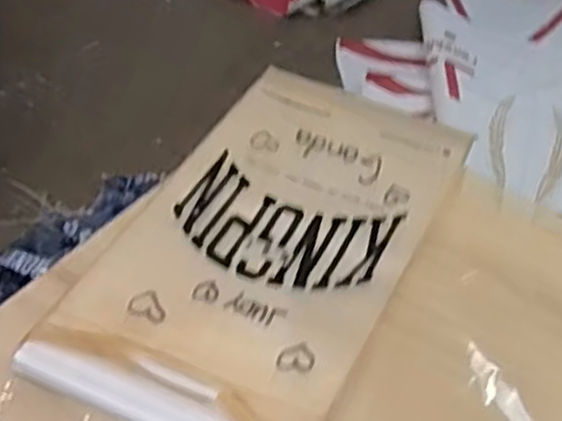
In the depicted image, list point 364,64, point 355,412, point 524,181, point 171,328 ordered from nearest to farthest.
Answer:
point 355,412 → point 171,328 → point 524,181 → point 364,64

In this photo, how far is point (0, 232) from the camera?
5.504 feet

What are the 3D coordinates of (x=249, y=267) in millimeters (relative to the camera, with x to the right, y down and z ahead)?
(-25, 47, 656)

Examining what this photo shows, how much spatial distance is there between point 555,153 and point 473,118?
0.745ft

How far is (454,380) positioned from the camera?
0.58 metres

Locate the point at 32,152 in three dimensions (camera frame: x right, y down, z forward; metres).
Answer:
(-0.551, -0.129, 1.837)

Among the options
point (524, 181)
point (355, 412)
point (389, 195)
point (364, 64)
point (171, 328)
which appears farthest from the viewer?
point (364, 64)

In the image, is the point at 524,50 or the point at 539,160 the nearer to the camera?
the point at 539,160

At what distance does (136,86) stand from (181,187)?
131.3 centimetres

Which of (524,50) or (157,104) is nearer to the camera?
(157,104)

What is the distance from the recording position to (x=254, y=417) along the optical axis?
1.822 ft

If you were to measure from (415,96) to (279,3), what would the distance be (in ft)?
1.89

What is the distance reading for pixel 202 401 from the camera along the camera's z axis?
1.861 ft

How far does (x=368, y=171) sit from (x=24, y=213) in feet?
3.86

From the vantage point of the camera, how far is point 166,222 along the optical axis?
2.263 feet

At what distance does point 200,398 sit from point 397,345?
153 millimetres

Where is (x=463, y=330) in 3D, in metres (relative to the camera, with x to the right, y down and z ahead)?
(0.144, 0.095, 0.606)

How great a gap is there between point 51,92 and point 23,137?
0.17 m

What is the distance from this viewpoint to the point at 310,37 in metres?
2.23

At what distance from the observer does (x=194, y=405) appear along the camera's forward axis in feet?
1.86

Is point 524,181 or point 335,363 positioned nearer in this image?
point 335,363

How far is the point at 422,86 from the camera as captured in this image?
2051 mm

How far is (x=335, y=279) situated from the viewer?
64.4 cm
